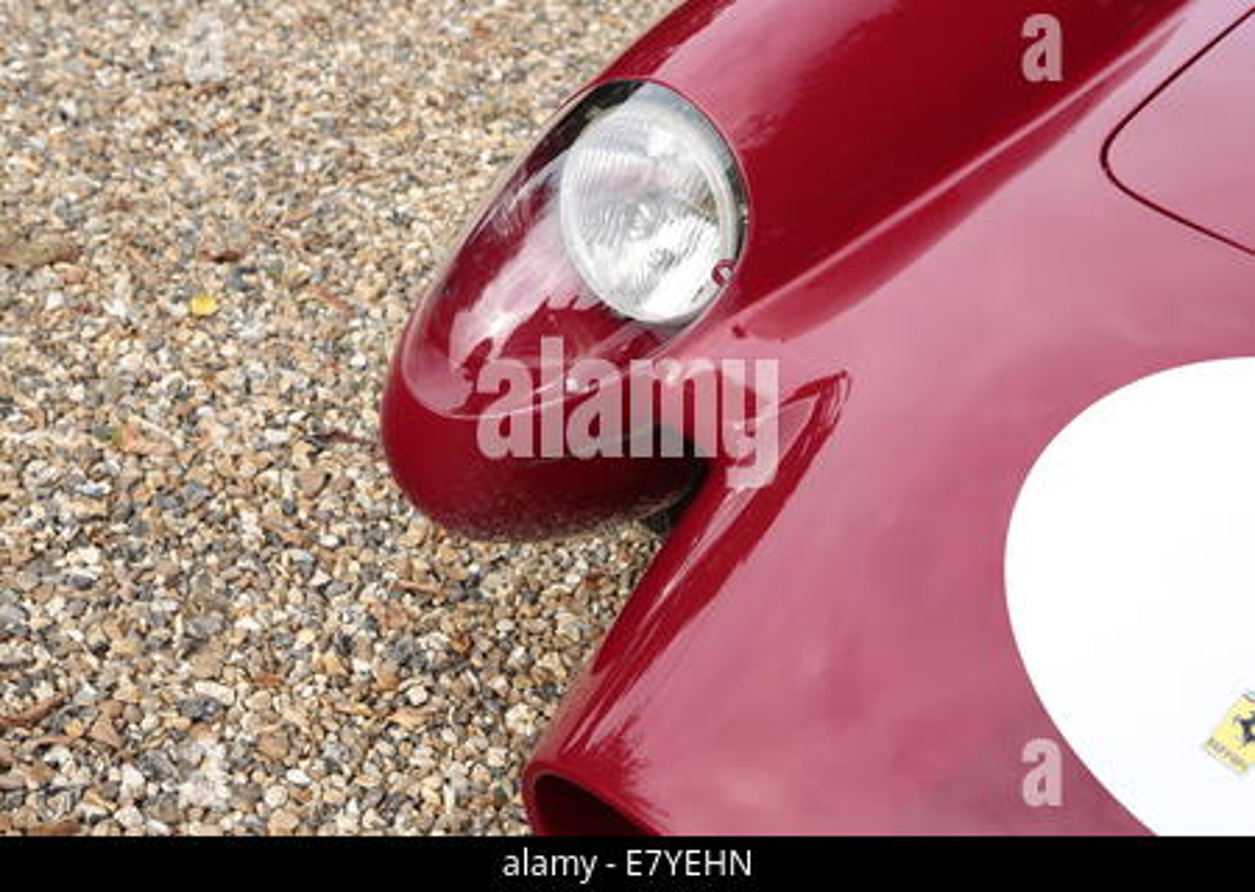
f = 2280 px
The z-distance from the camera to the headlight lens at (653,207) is 66.0 in.
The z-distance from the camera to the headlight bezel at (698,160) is 65.9 in.
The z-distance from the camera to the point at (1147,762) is 56.3 in.
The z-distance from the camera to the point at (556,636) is 80.7 in.
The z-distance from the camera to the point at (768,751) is 57.8 in.
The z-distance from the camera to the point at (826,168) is 66.3 in.
